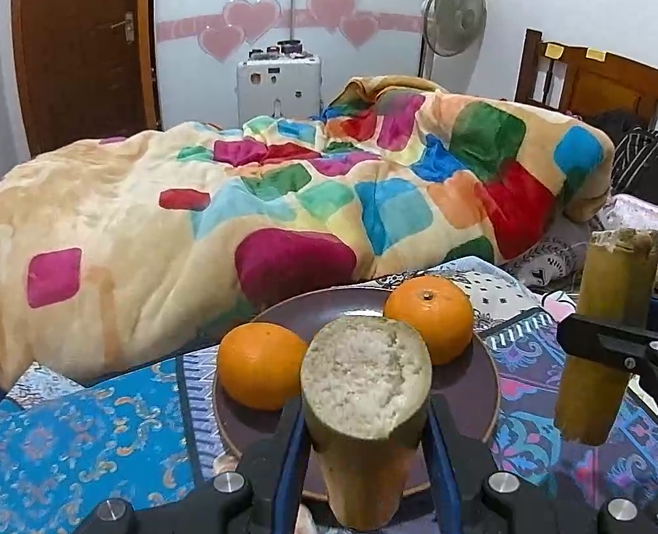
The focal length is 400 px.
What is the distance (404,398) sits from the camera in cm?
8.8

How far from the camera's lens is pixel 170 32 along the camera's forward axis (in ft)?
5.145

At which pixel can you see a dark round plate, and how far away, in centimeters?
(470, 406), 23.8 centimeters

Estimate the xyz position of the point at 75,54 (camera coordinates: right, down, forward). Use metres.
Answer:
(-1.548, -1.313, 1.811)

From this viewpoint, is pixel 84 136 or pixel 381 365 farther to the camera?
pixel 84 136

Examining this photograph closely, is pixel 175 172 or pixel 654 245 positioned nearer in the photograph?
pixel 654 245

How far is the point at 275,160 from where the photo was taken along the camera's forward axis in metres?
0.857

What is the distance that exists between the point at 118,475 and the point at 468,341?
10.22 inches

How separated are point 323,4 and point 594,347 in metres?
2.104

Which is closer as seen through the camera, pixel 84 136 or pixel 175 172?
pixel 175 172

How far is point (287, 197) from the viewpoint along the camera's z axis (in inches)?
24.22

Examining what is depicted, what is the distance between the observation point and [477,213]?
599 millimetres

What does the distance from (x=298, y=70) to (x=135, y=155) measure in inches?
38.89

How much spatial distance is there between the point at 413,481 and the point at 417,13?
91.55 inches

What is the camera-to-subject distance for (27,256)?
459mm

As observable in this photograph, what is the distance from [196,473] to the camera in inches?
8.61

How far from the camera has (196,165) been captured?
29.72 inches

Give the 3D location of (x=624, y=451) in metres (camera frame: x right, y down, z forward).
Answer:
(0.207, 0.127, 0.203)
